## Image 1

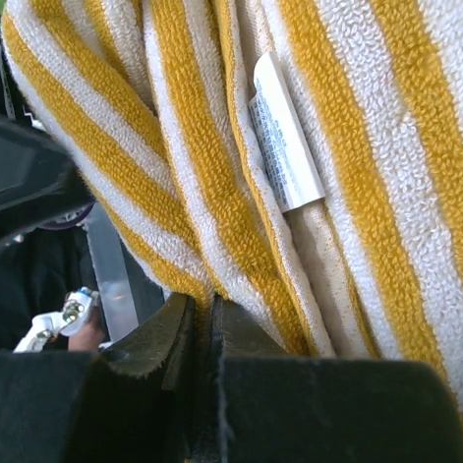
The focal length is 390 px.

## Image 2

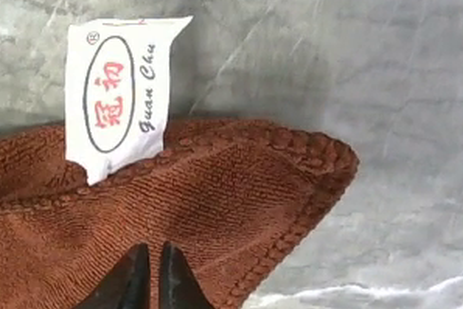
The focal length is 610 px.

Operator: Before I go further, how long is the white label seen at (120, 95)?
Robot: approximately 34 millimeters
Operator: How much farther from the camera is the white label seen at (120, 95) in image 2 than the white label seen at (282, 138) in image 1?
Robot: 33 millimeters
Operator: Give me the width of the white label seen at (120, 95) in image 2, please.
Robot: approximately 24 millimeters
